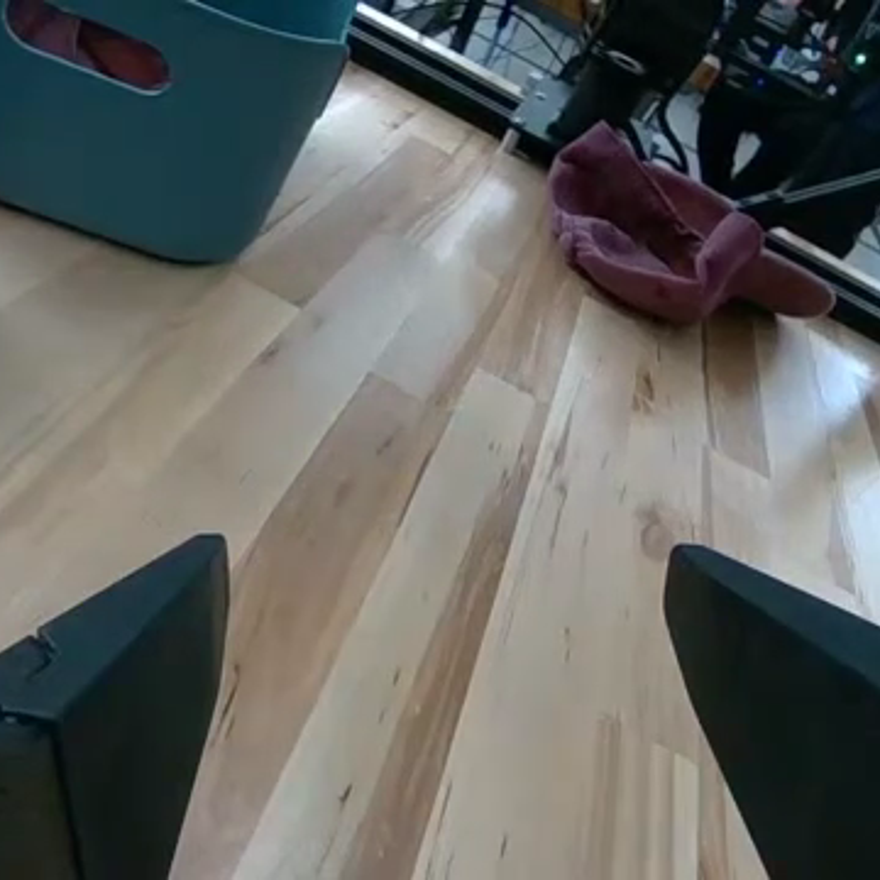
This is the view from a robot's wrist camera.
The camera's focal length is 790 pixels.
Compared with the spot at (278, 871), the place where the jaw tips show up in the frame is higher.
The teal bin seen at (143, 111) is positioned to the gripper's left.
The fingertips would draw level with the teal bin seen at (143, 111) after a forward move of 25.1 cm.
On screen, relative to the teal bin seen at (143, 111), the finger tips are lower.
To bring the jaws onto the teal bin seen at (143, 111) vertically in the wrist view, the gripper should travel 7.5 cm up.
